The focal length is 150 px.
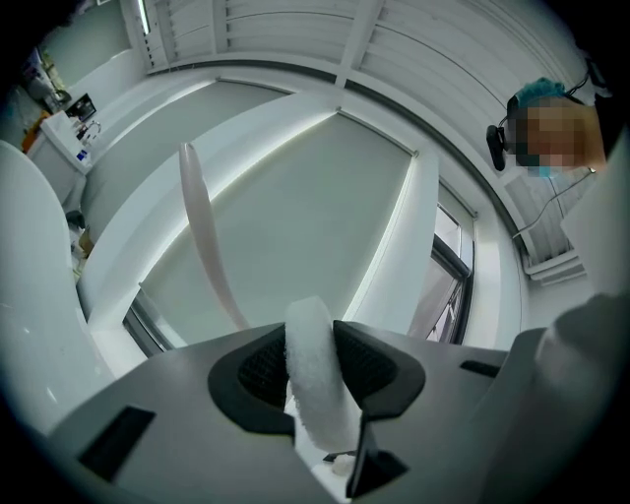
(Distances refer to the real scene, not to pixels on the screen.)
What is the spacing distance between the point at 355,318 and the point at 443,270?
1.18 meters

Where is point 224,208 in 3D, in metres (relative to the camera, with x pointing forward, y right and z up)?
(0.590, -0.398, 0.192)

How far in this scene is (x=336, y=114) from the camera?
1.00 m

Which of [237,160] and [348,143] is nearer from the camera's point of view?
[237,160]

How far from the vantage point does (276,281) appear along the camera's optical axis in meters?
0.54

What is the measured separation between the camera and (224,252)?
537 millimetres

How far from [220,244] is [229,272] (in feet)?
0.40

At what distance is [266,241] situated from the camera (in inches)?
22.84

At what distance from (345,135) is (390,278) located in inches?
40.35

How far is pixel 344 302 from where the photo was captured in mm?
562

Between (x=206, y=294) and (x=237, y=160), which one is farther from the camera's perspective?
(x=237, y=160)

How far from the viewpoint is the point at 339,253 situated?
24.39 inches

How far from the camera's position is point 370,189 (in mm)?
768

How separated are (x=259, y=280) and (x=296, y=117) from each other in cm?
97.4

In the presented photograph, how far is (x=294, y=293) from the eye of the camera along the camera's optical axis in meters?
0.54

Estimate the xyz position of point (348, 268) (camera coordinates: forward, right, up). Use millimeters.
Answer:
(608, 143, -71)

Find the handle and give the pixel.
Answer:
(204, 242)

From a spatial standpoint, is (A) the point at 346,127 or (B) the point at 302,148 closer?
(B) the point at 302,148
